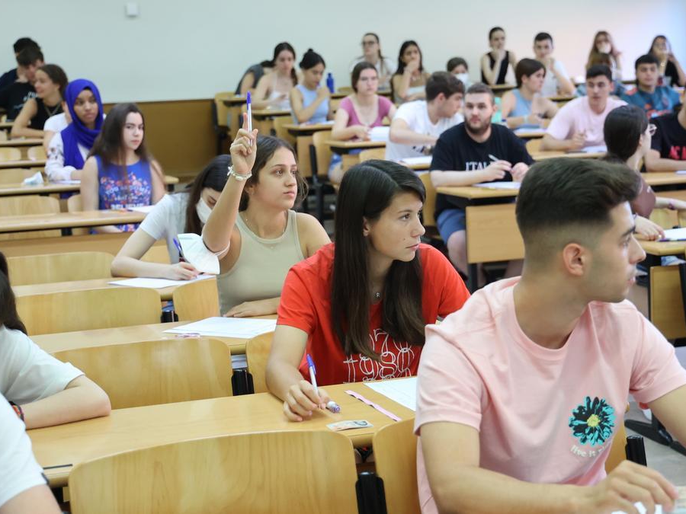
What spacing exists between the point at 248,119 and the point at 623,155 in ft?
6.32

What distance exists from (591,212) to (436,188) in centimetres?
375

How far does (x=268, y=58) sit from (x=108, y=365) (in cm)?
902

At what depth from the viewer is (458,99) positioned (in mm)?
5973

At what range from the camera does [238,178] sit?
264 centimetres

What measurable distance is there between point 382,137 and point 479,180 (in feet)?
7.22

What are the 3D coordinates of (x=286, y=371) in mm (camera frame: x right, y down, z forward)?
(-119, 243, 2045)

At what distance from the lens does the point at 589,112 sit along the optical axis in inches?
242

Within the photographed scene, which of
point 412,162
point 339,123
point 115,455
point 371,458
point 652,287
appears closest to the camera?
point 115,455

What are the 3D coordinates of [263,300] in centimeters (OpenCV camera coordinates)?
(-24, 13, 291)

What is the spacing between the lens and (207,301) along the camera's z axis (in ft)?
10.4

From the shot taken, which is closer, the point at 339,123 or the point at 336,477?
the point at 336,477

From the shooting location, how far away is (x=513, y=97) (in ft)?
26.4

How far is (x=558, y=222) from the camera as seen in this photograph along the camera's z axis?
1366 millimetres

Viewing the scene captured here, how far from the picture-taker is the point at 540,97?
26.4 ft

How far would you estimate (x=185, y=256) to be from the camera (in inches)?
110

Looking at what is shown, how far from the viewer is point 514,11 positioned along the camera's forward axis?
11919 mm

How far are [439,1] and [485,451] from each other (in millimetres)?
10806

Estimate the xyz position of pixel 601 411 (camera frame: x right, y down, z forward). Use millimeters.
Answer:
(397, 237, 1455)

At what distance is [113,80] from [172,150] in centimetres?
96

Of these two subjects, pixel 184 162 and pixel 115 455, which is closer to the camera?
pixel 115 455

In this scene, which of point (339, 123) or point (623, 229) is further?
point (339, 123)

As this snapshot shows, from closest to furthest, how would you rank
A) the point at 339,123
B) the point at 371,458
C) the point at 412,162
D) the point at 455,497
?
the point at 455,497 → the point at 371,458 → the point at 412,162 → the point at 339,123
